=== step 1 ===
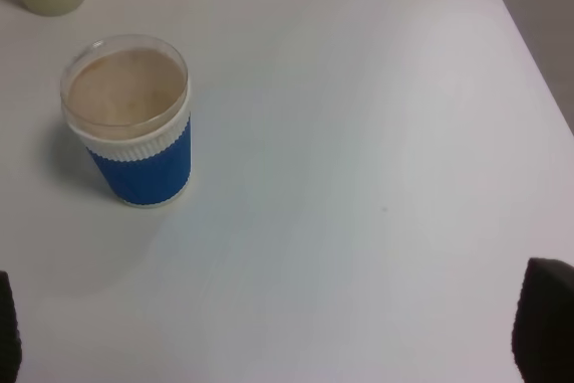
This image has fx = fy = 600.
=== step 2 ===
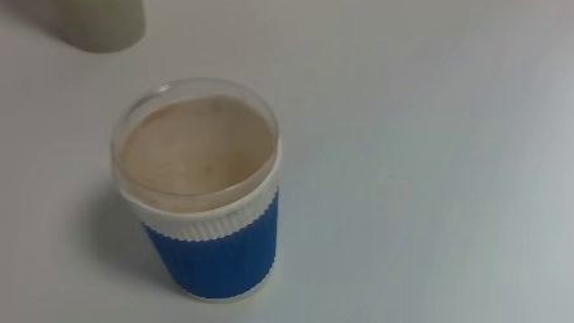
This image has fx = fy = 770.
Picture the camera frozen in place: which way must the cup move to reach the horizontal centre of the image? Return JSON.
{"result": "right"}
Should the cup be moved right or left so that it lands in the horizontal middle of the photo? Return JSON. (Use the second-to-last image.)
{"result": "right"}
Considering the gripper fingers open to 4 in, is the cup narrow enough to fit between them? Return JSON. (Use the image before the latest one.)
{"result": true}
